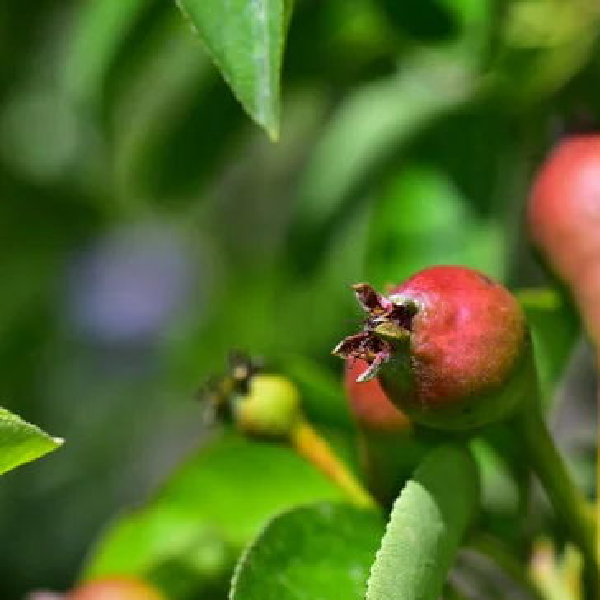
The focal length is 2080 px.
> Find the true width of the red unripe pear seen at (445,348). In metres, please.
0.016 metres
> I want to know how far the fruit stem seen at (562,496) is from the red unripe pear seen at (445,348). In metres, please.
0.033 metres
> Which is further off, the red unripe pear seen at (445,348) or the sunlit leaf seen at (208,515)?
the sunlit leaf
